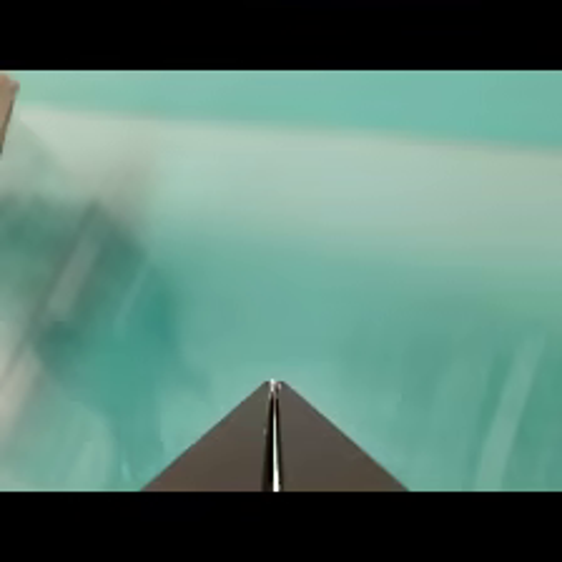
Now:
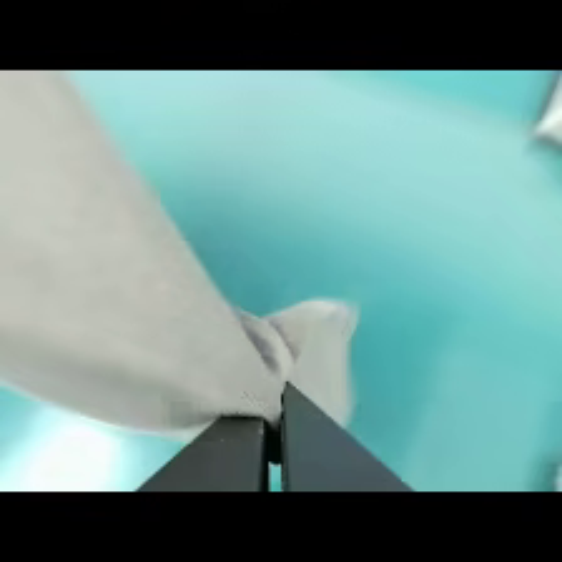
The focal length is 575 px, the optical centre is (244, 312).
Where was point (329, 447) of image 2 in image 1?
on the gripper
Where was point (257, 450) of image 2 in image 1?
on the gripper
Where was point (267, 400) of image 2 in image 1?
moved
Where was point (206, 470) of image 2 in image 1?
on the gripper
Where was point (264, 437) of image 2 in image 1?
on the gripper
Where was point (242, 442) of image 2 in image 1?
on the gripper
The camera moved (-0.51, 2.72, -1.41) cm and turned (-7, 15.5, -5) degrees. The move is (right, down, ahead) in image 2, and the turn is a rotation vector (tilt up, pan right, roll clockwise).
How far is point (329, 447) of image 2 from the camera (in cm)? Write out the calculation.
Match in image 1: it moves with the camera, so can't triangulate
Depth ≈ 12.3 cm
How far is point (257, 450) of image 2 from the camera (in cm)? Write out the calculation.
Match in image 1: it moves with the camera, so can't triangulate
Depth ≈ 12.1 cm
